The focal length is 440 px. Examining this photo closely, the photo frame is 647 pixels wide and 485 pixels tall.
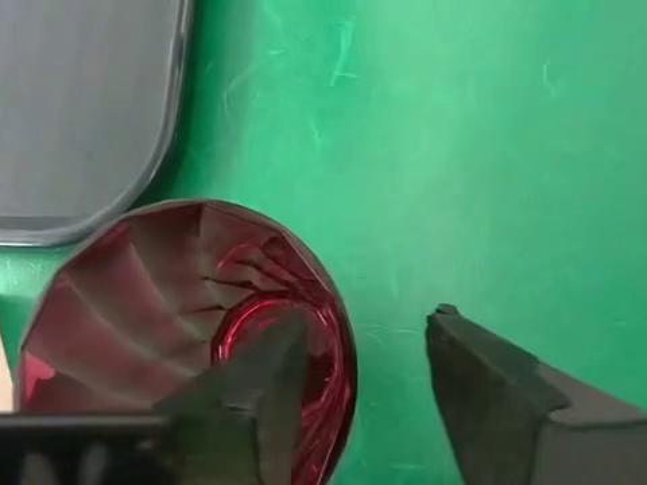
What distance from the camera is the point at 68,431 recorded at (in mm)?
34

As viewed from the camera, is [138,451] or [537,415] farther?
[537,415]

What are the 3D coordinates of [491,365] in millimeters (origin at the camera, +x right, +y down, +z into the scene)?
(27, 20, 70)

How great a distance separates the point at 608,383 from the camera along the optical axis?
0.181 m

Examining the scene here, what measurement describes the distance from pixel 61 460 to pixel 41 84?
269 millimetres

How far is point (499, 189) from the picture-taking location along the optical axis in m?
0.204

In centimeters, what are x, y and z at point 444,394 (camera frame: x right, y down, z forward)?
(2.5, 3.2, 9.0)

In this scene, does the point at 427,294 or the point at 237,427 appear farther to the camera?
the point at 427,294

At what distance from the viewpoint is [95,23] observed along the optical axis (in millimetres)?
249

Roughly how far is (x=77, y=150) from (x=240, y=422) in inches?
8.88

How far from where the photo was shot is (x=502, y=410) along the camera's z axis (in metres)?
0.067

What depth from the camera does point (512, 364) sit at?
71 mm

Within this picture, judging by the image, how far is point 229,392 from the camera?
6.1 cm

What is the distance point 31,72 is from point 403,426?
27.0cm

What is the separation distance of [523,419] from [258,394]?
3.8 centimetres

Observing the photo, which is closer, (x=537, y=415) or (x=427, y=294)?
(x=537, y=415)

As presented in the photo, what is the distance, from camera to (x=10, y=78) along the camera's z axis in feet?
0.798
